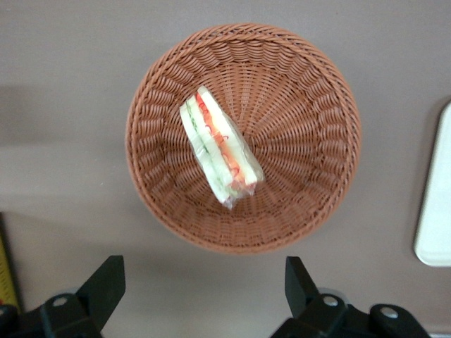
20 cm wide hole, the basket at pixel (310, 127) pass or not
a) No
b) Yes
a

